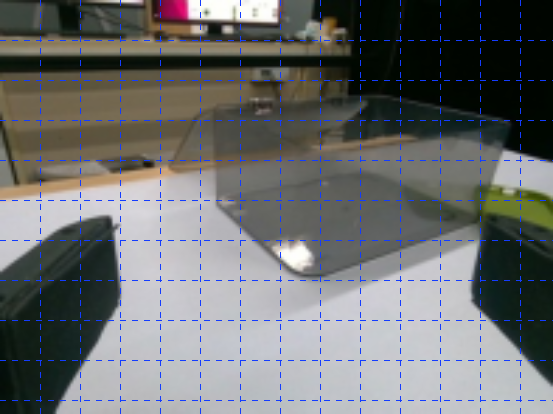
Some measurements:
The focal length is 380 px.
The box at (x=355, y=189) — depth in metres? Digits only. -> 0.256
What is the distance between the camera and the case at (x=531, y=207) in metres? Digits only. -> 0.418
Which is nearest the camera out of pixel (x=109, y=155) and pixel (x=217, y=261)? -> pixel (x=217, y=261)
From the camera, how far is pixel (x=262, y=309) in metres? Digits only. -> 0.243
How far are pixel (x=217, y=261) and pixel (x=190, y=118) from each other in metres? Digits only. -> 1.331
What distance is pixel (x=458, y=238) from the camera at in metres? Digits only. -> 0.349
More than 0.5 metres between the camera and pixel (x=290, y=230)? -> No.
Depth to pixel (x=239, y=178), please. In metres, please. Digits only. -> 0.321
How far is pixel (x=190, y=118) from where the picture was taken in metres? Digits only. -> 1.519
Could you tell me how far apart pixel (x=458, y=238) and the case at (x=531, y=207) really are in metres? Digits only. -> 0.132
